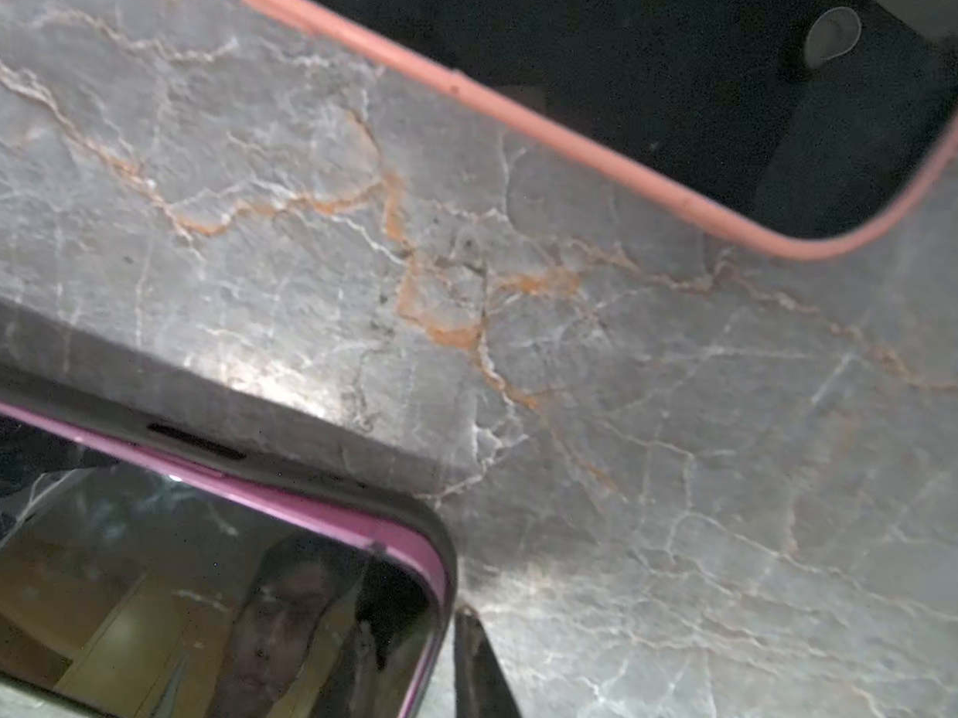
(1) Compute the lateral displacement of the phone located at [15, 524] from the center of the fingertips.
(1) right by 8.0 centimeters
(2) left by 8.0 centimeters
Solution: 2
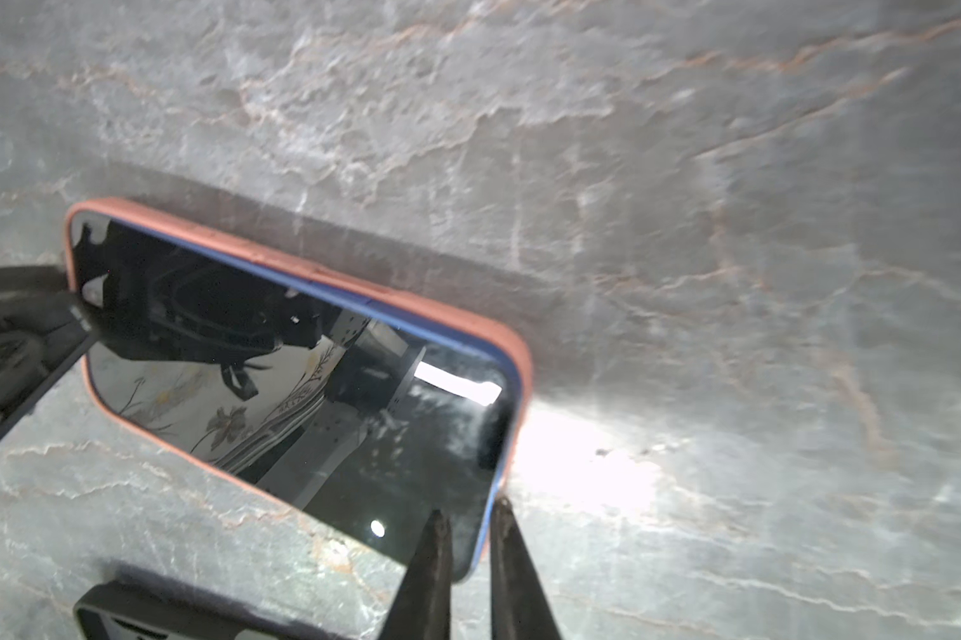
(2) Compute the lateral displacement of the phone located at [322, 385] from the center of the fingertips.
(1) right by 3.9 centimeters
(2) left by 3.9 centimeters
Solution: 2
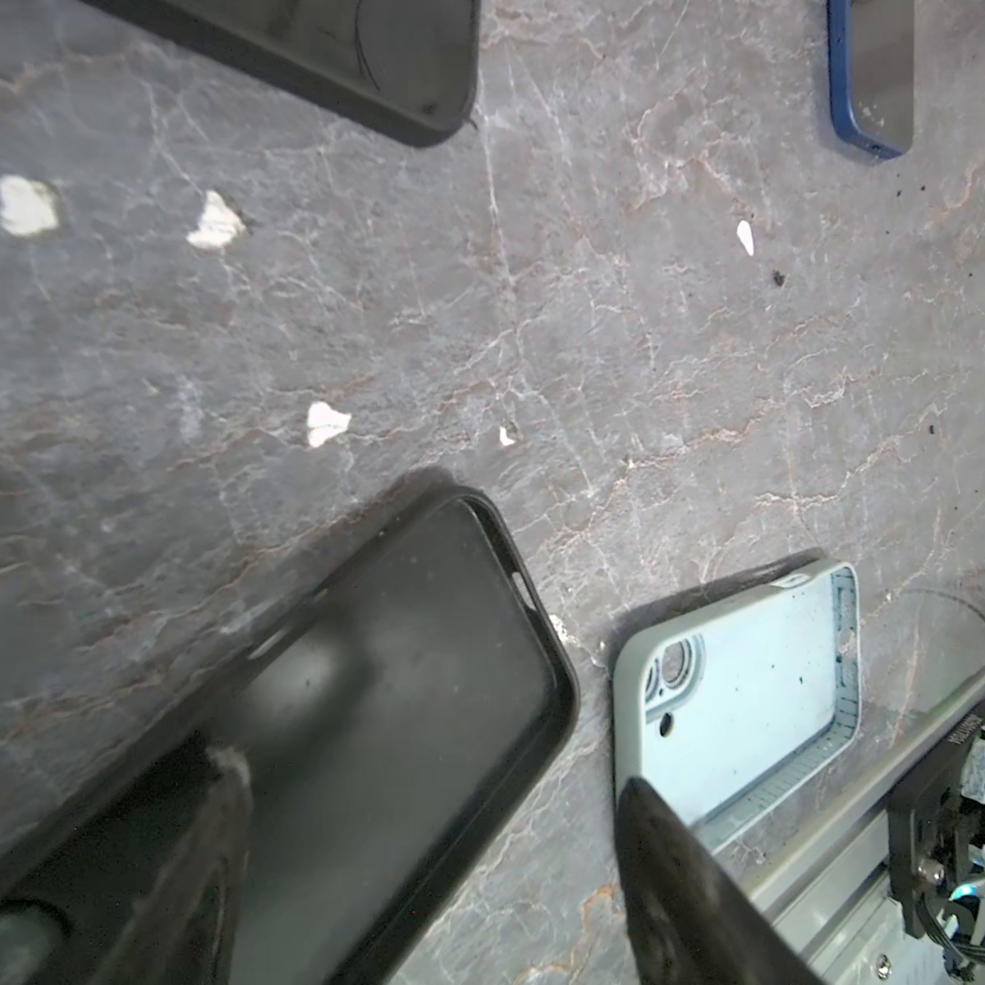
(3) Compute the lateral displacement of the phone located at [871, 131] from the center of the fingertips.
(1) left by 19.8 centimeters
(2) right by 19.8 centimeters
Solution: 2
